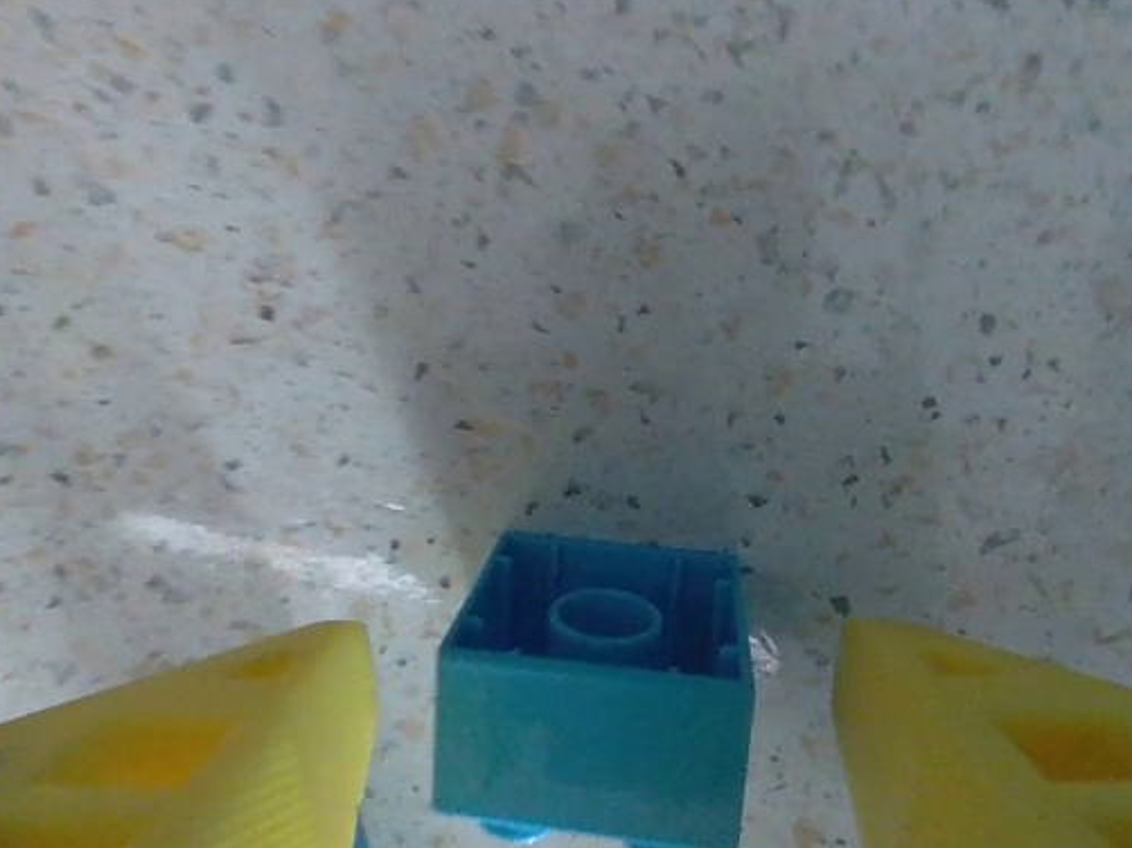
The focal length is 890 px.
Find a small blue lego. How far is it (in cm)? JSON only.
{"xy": [591, 691], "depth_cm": 8.6}
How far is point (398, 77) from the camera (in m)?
0.109
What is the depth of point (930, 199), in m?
0.104
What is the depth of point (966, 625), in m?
0.113
